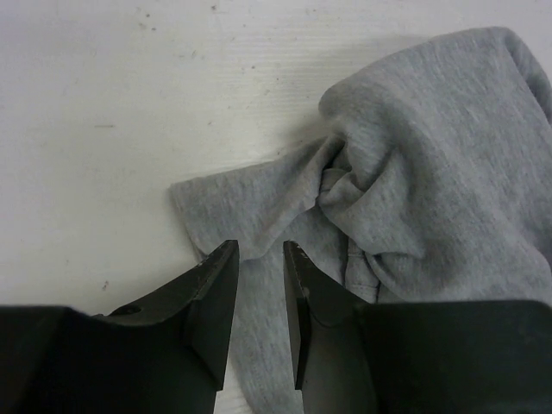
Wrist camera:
(1) I want to know how far the point at <120, 233> is from the camera. (Unit: m)
Solution: The point at <120, 233> sits about 0.182 meters away.
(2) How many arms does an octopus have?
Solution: An octopus has eight arms.
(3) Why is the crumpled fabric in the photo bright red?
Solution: It's not red; it's grey.
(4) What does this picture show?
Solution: A rumpled piece of grey fabric lies on a pale, slightly marked surface, with the two dark fingers of a gripper at the bottom of the view.
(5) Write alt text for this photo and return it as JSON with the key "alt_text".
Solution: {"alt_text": "Two black gripper fingers over a crumpled grey cloth on a pale, marked surface"}
(6) Please determine how far apart the point at <42, 360> and the point at <272, 334> are. (Unit: m)
Solution: Straight line: 0.171 meters.
